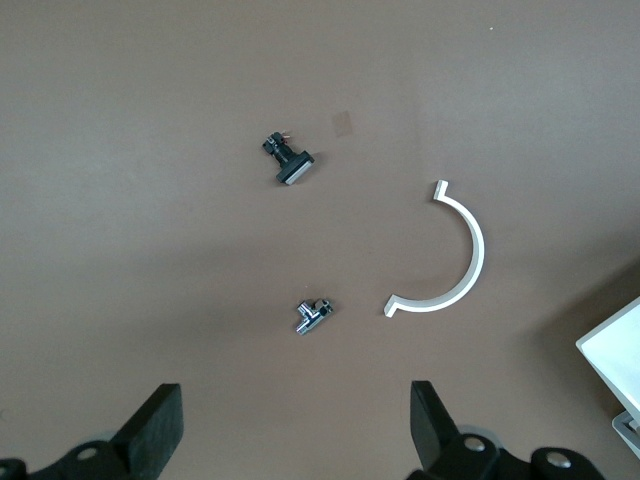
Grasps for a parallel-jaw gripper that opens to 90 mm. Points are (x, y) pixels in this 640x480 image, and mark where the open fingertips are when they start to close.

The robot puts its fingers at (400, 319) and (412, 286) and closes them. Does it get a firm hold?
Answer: Yes

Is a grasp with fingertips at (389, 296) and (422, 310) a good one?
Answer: No

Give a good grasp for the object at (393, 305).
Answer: [[461, 267], [482, 275]]

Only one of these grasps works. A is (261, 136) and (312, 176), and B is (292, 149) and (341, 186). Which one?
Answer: A

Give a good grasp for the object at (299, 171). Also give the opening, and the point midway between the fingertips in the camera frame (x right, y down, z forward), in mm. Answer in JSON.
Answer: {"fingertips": [[272, 169], [298, 144]], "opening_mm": 48, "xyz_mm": [-49, -115, 512]}

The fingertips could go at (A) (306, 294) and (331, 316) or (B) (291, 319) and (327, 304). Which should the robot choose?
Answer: A

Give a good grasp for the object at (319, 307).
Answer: [[295, 297], [322, 326]]

